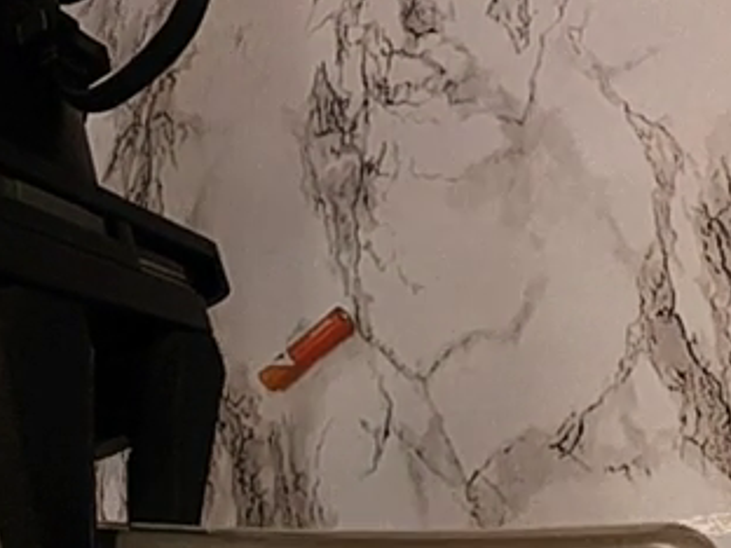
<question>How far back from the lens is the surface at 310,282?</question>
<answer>approx. 319 millimetres</answer>
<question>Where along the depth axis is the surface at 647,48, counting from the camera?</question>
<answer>approx. 262 millimetres</answer>
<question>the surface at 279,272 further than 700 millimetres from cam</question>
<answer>no</answer>
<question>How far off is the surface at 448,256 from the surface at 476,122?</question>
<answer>approx. 53 millimetres</answer>
